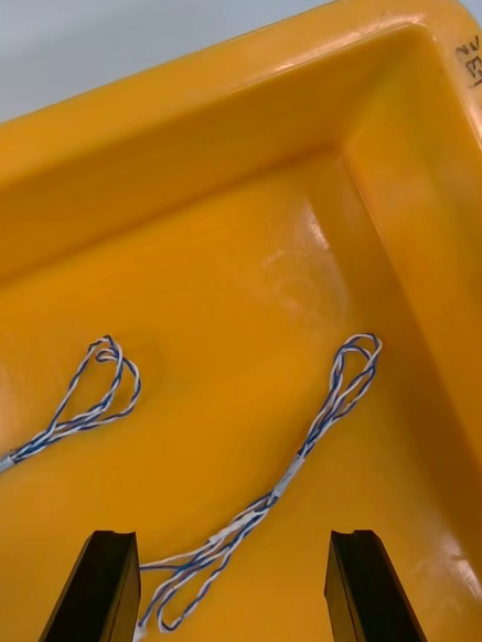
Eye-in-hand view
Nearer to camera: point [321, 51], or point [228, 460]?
point [321, 51]
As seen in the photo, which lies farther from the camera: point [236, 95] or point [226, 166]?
point [226, 166]
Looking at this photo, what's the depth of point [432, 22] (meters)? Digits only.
0.138
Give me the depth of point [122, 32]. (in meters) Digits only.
0.190
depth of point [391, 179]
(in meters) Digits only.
0.178
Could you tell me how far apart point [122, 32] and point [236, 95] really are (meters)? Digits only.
0.098
